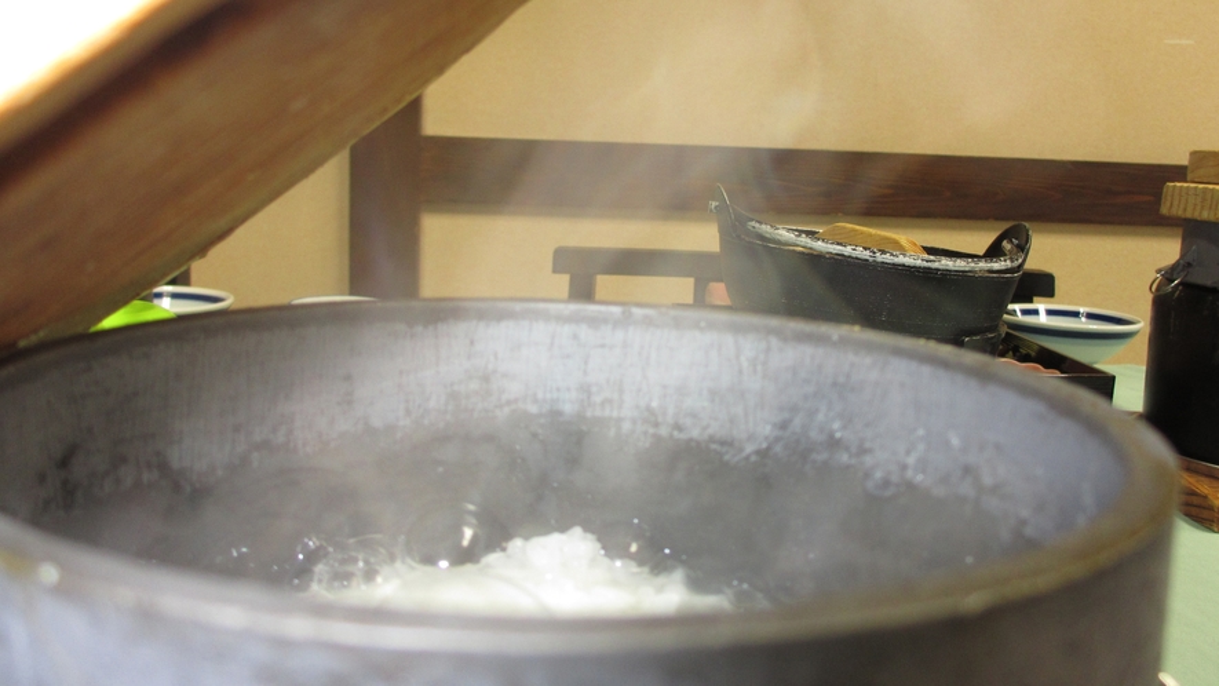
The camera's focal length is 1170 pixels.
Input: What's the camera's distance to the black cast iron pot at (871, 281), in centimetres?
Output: 89.9 centimetres
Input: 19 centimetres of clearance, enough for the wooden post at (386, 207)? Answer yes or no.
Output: yes
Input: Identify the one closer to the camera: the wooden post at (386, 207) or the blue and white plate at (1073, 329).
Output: the blue and white plate
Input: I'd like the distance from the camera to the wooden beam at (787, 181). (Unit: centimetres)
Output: 188.3 centimetres
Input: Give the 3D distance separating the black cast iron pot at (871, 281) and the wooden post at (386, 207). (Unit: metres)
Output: 1.117 metres
